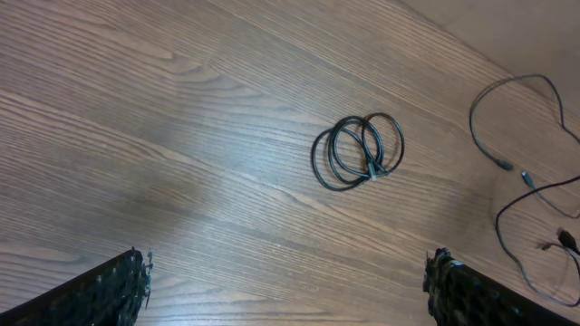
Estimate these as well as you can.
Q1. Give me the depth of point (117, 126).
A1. 37.4 centimetres

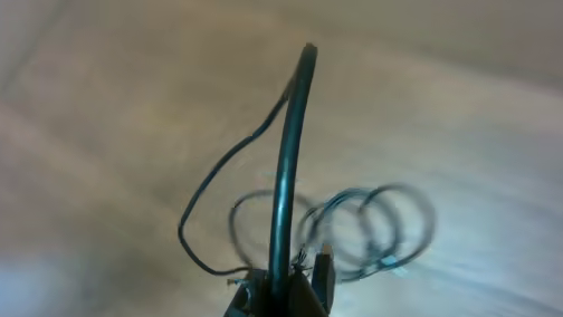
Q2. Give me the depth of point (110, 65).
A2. 69.8 centimetres

